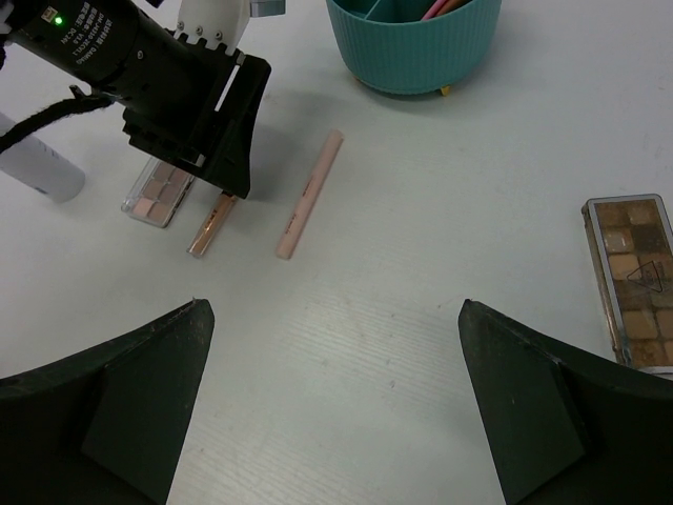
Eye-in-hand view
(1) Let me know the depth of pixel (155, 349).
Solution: It's roughly 10.4 centimeters from the lens.
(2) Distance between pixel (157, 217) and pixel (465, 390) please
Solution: Somewhere around 31.0 centimeters.
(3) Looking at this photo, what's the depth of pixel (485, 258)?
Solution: Maybe 32.2 centimeters.
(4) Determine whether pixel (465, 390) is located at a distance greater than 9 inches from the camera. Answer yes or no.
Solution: Yes
